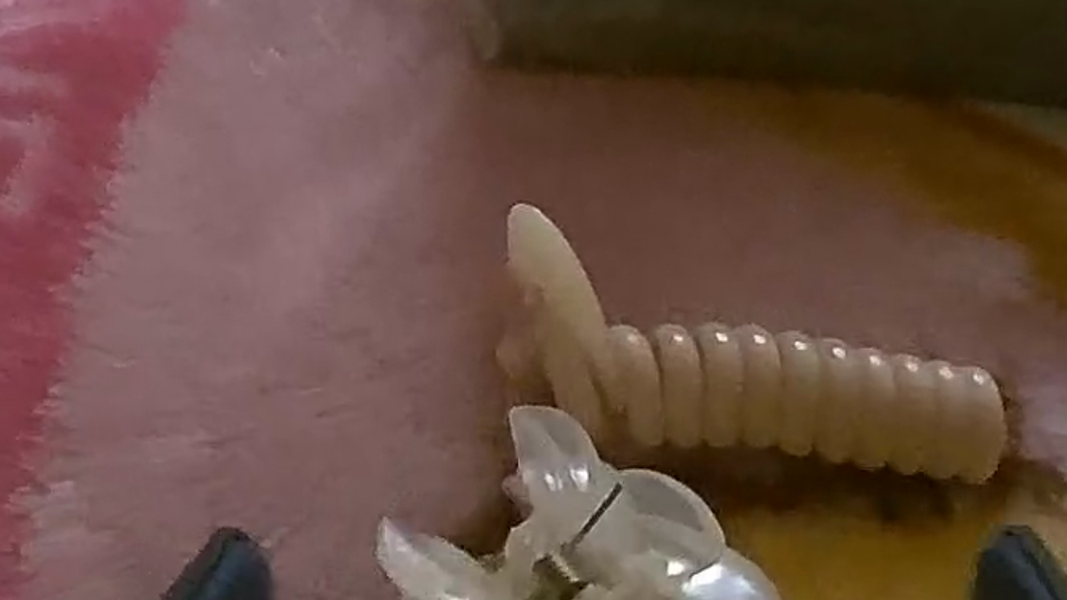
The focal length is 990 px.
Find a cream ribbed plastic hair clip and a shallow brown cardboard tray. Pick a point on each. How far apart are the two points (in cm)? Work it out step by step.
Cream ribbed plastic hair clip: pixel (780, 390), depth: about 13.5 cm
Shallow brown cardboard tray: pixel (957, 37), depth: about 18.8 cm
Gap in the image plane: about 8.0 cm
Depth gap = 18.8 - 13.5 = 5.3 cm
Total distance = sqrt(gap in the image plane^2 + depth gap^2) = sqrt(8.0^2 + 5.3^2) = 9.6 cm
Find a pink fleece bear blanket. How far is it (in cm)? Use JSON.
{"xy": [10, 166], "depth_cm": 15.7}
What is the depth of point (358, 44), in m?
0.188
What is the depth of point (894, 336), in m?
0.162
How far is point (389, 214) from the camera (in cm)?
16.3
